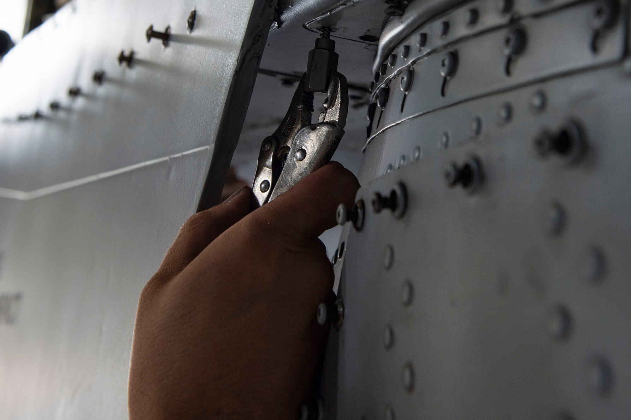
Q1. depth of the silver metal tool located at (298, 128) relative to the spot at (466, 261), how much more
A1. 0.142 m.

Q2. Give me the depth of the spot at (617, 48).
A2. 0.290 m.

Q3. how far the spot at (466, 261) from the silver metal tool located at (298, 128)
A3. 0.169 m.

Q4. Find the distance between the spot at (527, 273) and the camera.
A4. 0.295 m.

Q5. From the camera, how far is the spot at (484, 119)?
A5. 0.329 m.

